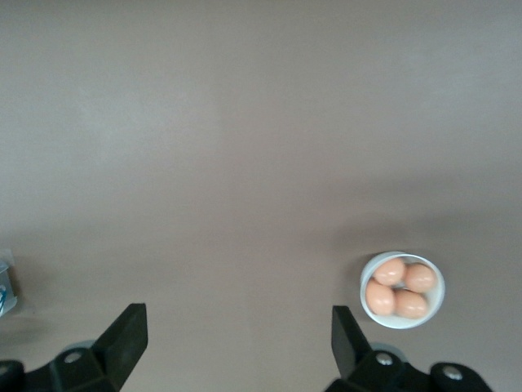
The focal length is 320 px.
Q1. With the bowl at (434, 296) in the right hand and the orange-brown egg at (410, 304) in the left, each pinched across its width, which hand has the larger gap between its fingers, left arm or right arm? Format: JSON
A1. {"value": "right arm"}

Q2. Between the bowl at (434, 296) and the image centre, which has the smaller pixel x-coordinate, the object or the centre? Format: JSON
A2. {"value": "the centre"}

